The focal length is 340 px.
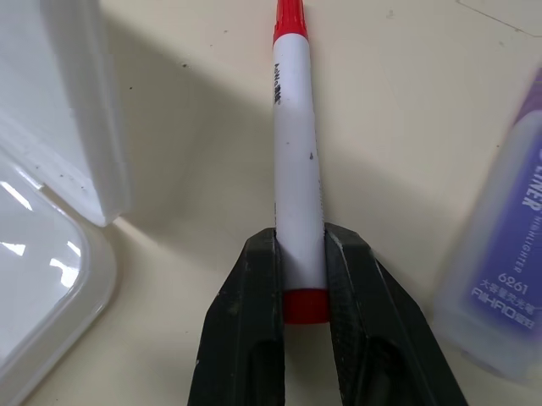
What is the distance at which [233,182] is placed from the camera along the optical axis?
11.4 centimetres

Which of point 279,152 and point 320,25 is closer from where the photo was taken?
point 279,152

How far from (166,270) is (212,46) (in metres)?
0.092

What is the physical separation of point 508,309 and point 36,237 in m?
0.137

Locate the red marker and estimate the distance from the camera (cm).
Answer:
(296, 169), 9.6 cm

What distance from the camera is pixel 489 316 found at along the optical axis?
85 mm

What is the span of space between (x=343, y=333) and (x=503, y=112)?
113 mm

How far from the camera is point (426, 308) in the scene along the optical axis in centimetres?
9.6

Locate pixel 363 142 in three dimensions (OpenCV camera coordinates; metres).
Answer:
(0.034, -0.022, 0.118)

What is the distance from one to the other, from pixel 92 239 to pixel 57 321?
2.6cm

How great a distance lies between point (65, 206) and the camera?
10.7 centimetres

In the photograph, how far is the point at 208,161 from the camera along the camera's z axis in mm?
116

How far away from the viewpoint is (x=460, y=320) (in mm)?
87

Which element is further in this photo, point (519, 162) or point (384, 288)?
point (519, 162)

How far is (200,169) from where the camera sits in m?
0.115

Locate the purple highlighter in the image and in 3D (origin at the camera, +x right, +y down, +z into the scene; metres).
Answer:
[507, 262], at (0.064, 0.016, 0.088)

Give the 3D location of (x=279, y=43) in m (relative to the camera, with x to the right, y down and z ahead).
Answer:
(0.005, -0.059, 0.122)

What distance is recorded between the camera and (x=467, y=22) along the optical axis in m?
0.145

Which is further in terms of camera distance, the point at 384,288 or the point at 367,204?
the point at 367,204
